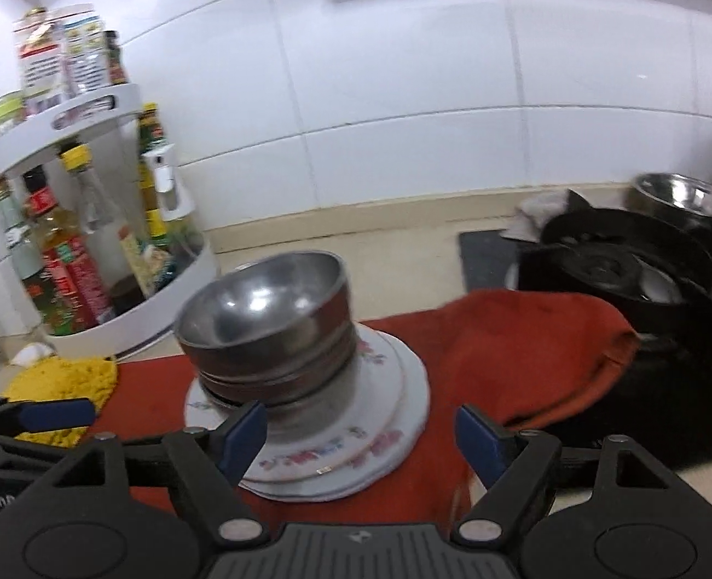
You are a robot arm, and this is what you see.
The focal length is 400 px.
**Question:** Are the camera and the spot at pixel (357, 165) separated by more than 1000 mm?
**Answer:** no

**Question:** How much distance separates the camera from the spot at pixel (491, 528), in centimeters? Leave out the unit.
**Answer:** 5.4

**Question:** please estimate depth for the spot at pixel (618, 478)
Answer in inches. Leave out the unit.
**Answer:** 2.8

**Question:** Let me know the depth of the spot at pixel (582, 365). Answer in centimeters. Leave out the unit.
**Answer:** 27.6

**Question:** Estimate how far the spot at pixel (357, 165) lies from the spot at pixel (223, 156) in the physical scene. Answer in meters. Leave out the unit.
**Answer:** 0.219

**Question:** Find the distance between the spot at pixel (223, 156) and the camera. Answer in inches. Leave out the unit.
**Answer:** 24.4

